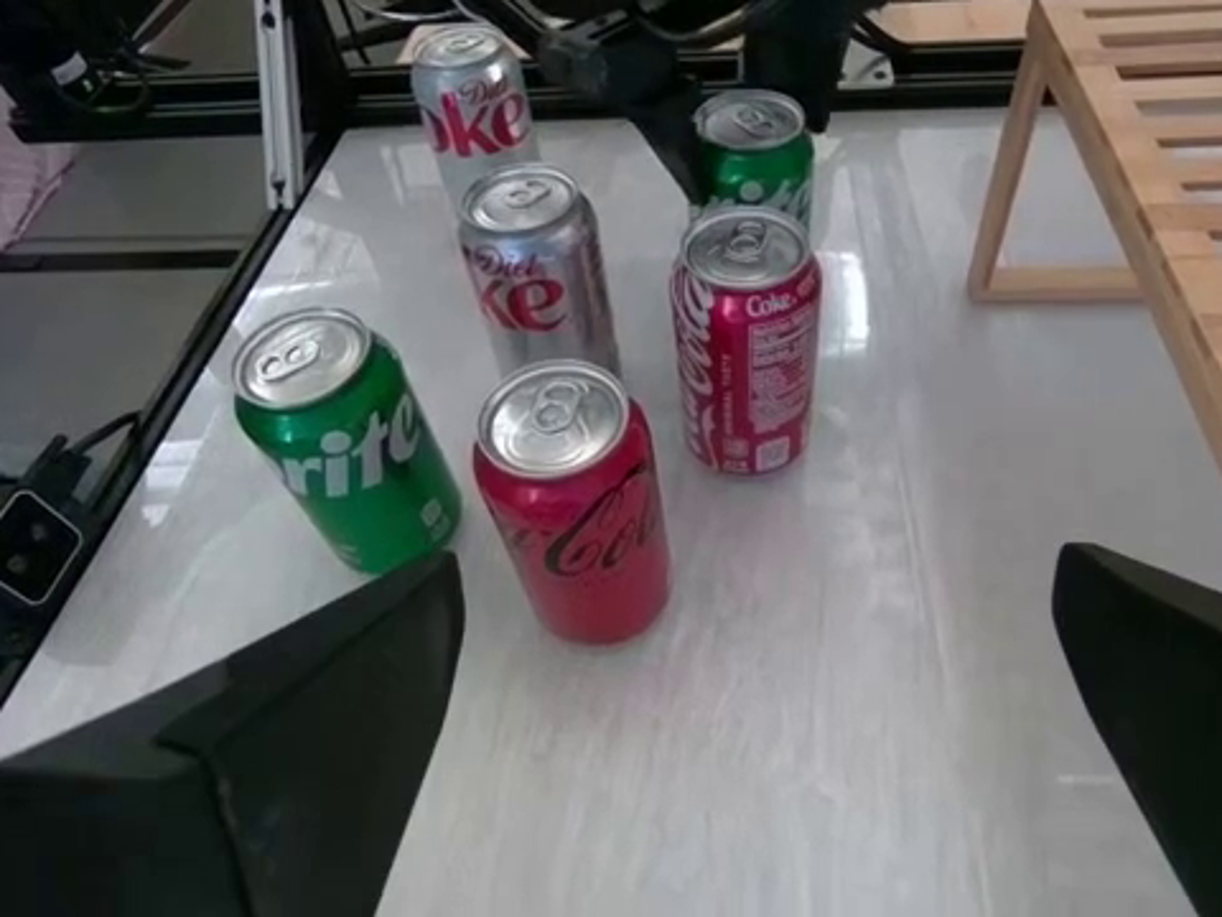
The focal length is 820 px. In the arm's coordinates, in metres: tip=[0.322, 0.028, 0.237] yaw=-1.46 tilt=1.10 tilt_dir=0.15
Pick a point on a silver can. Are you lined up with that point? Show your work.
Silver can: pixel (530, 250)
Going straight down, the gripper lands: below the image
Gap right in the image ≈ -0.088 m
Gap up in the image ≈ 0.255 m
Image right, in the arm's axes = (cos(yaw), sin(yaw)) = (cos(-1.46), sin(-1.46)) = (0.111, -0.994)
Image up, in the arm's axes = (-sin(yaw), cos(yaw)) = (0.994, 0.111)
Move = gap right × image right + gap up × image up = -0.088 × (0.111, -0.994) + 0.255 × (0.994, 0.111) = (0.244, 0.116) m
Goal = tip + move = (0.322, 0.028) + (0.244, 0.116) = (0.566, 0.144) m
Length of the move = √(0.244² + 0.116²) = 0.270 m
Lined up (within 0.02 m)? 0.270 ≥ 0.02, so no
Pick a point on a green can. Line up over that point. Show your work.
Green can: pixel (327, 411)
Going straight down, the gripper lands: below the image
Gap right in the image ≈ -0.155 m
Gap up in the image ≈ 0.161 m
Image right, in the arm's axes = (cos(yaw), sin(yaw)) = (cos(-1.46), sin(-1.46)) = (0.111, -0.994)
Image up, in the arm's axes = (-sin(yaw), cos(yaw)) = (0.994, 0.111)
Move = gap right × image right + gap up × image up = -0.155 × (0.111, -0.994) + 0.161 × (0.994, 0.111) = (0.143, 0.172) m
Goal = tip + move = (0.322, 0.028) + (0.143, 0.172) = (0.465, 0.200) m
Length of the move = √(0.143² + 0.172²) = 0.224 m
Already lined up (within 0.02 m)? 0.224 ≥ 0.02, so no
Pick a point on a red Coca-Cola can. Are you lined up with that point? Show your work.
Red Coca-Cola can: pixel (566, 472)
Going straight down, the gripper lands: below the image
Gap right in the image ≈ -0.060 m
Gap up in the image ≈ 0.123 m
Image right, in the arm's axes = (cos(yaw), sin(yaw)) = (cos(-1.46), sin(-1.46)) = (0.111, -0.994)
Image up, in the arm's axes = (-sin(yaw), cos(yaw)) = (0.994, 0.111)
Move = gap right × image right + gap up × image up = -0.060 × (0.111, -0.994) + 0.123 × (0.994, 0.111) = (0.116, 0.073) m
Goal = tip + move = (0.322, 0.028) + (0.116, 0.073) = (0.438, 0.101) m
Length of the move = √(0.116² + 0.073²) = 0.137 m
Lined up (within 0.02 m)? 0.137 ≥ 0.02, so no
